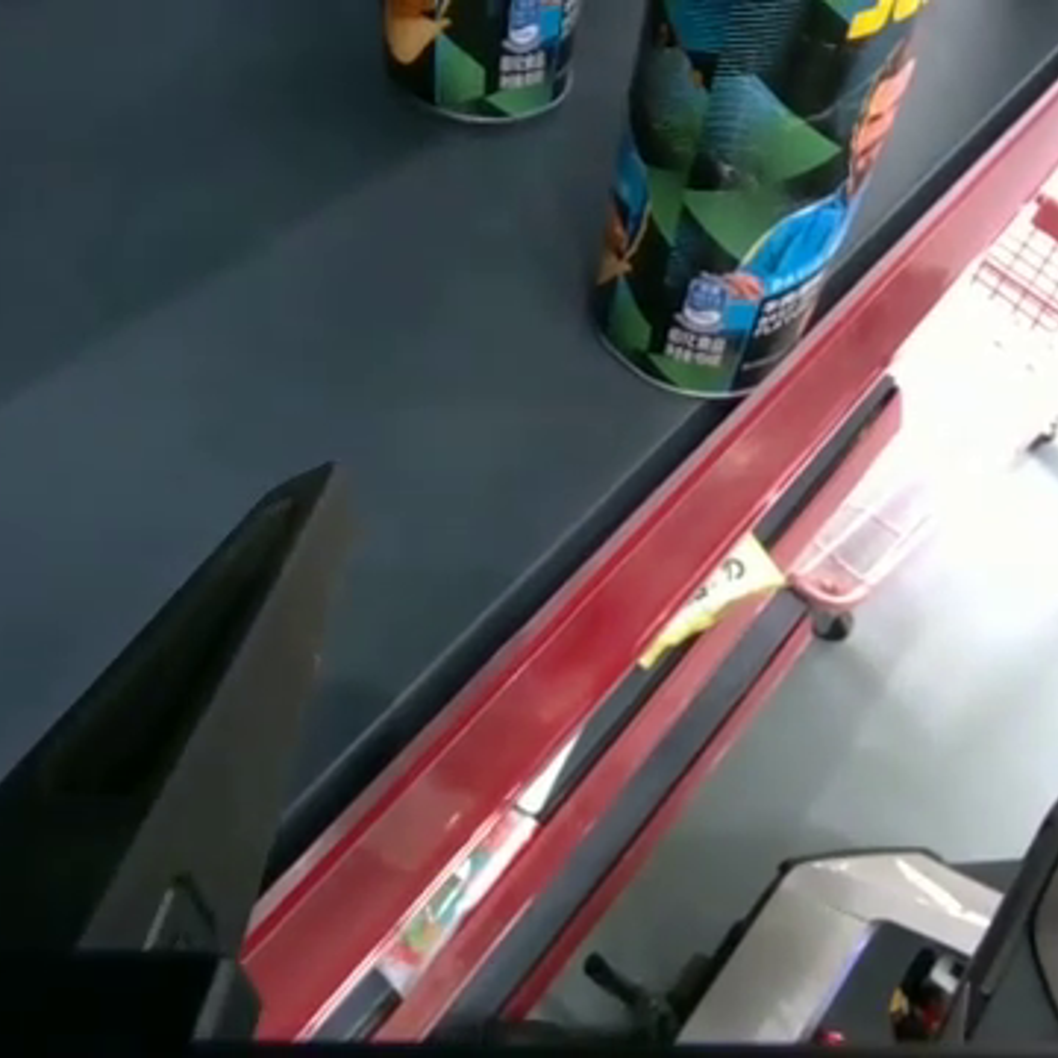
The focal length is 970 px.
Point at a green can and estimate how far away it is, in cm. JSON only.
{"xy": [771, 77], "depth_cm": 20.1}
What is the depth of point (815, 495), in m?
0.807
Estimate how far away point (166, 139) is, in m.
0.300
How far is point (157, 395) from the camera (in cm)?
25.3
